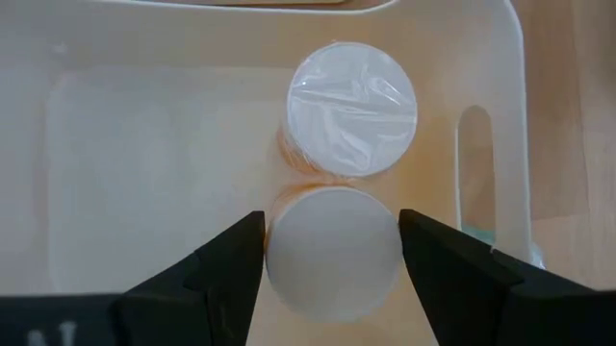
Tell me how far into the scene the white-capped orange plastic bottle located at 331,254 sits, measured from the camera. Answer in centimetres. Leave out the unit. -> 9.2
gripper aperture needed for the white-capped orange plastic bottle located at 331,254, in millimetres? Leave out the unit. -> 42
